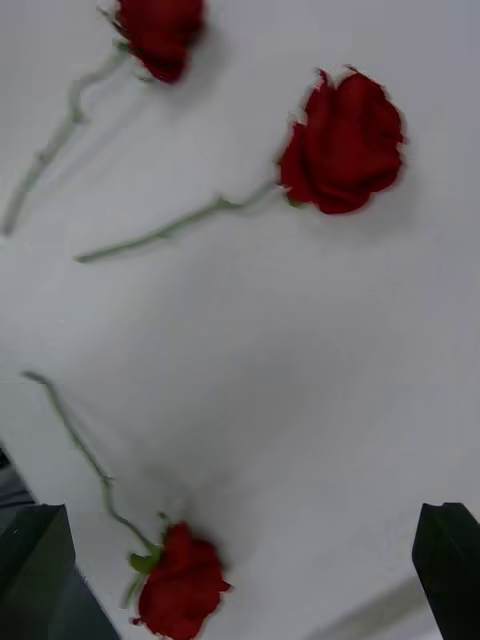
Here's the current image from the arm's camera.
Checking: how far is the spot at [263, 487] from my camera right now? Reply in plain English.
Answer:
The scene depth at the spot at [263, 487] is 13.3 inches.
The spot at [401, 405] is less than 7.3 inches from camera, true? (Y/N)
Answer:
N
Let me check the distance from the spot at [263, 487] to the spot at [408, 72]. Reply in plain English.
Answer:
The straight-line distance between the spot at [263, 487] and the spot at [408, 72] is 13.5 inches.
